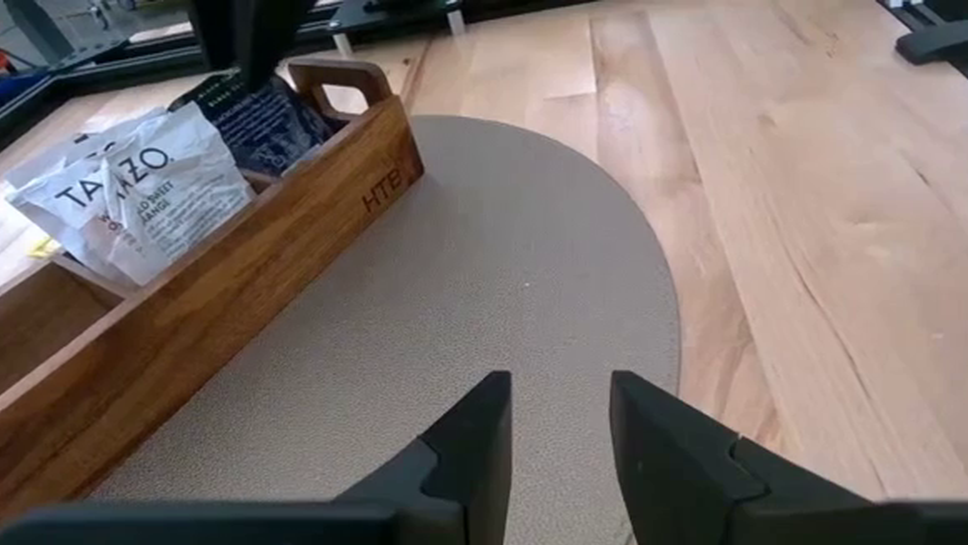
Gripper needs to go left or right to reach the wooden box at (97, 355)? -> Left.
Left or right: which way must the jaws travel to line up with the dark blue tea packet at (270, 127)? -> Left.
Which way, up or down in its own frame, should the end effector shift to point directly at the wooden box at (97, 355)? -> Down.
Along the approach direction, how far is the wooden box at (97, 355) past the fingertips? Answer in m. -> 0.073 m.
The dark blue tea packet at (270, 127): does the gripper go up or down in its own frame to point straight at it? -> Up.
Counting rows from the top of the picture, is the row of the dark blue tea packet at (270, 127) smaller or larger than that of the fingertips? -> Smaller.
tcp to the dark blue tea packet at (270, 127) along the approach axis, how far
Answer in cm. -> 20.4 cm.
